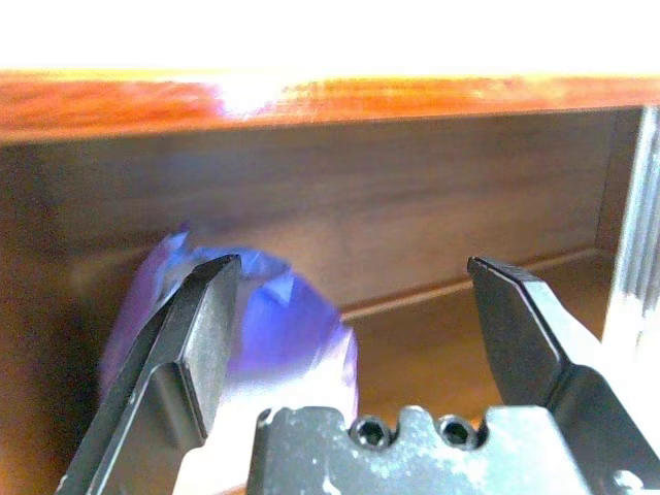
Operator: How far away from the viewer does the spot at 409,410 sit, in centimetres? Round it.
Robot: 7
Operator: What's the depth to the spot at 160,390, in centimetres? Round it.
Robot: 7
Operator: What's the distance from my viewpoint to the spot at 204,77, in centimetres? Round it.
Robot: 10
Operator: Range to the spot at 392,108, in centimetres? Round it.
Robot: 12
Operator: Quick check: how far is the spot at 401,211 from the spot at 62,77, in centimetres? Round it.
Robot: 30
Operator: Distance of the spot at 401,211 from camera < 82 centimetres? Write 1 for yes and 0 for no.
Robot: 1
